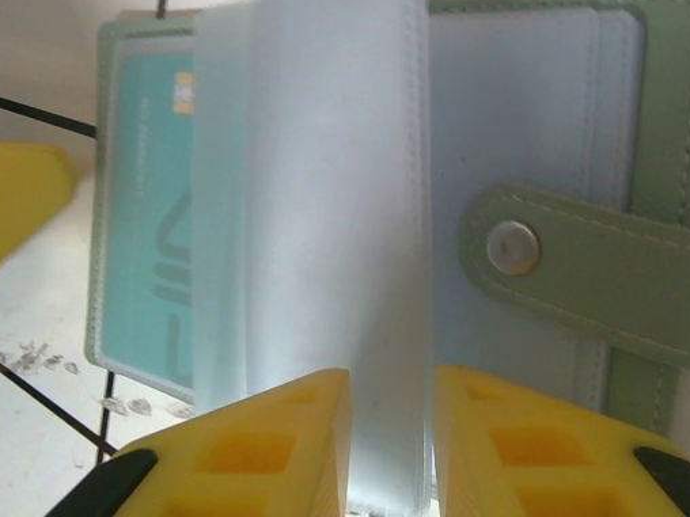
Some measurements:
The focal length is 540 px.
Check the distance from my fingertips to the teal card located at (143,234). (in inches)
Something like 3.5 inches.
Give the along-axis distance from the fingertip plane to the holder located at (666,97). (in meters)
About 0.024 meters, forward only.
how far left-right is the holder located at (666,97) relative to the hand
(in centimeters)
My estimate is 4.8 centimeters to the right.
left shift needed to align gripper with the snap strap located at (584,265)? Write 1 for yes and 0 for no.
0
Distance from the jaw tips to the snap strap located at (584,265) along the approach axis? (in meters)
Still 0.014 meters.
